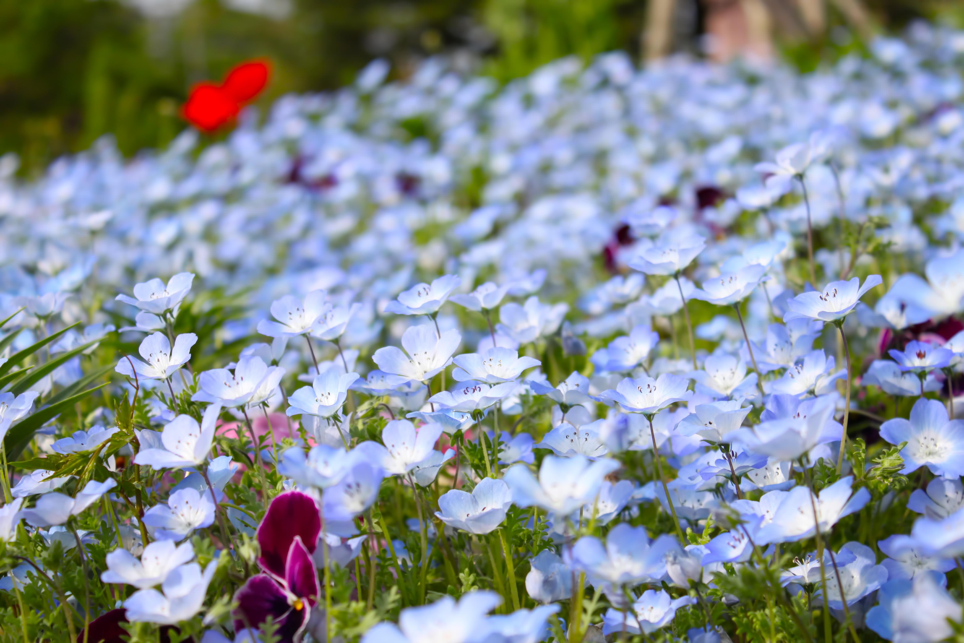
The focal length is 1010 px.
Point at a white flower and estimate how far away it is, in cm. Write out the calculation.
Pixel: (830, 300)
Edges: (784, 316), (882, 282)
Span in pixels = sqrt((882 - 784)^2 + (316 - 282)^2) = 104 px
Actual span: about 2.7 cm
Depth = focal length * actual span / span in pixels = 1010 * 2.7 / 104 = 26.2 cm
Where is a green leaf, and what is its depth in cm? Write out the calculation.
Pixel: (45, 369)
Edges: (11, 391), (98, 340)
Span in pixels = sqrt((98 - 11)^2 + (391 - 340)^2) = 101 px
Actual span: about 2.9 cm
Depth = focal length * actual span / span in pixels = 1010 * 2.9 / 101 = 29.0 cm
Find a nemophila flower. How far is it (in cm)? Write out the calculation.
Pixel: (802, 511)
Edges: (757, 536), (866, 489)
Span in pixels = sqrt((866 - 757)^2 + (536 - 489)^2) = 119 px
Actual span: about 2.7 cm
Depth = focal length * actual span / span in pixels = 1010 * 2.7 / 119 = 22.9 cm
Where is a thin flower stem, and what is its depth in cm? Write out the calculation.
Pixel: (846, 401)
Edges: (839, 472), (842, 322)
Span in pixels = sqrt((842 - 839)^2 + (472 - 322)^2) = 150 px
Actual span: about 3.7 cm
Depth = focal length * actual span / span in pixels = 1010 * 3.7 / 150 = 24.9 cm
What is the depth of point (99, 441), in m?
0.26
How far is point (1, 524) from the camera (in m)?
0.24
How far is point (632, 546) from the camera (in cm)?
21.6
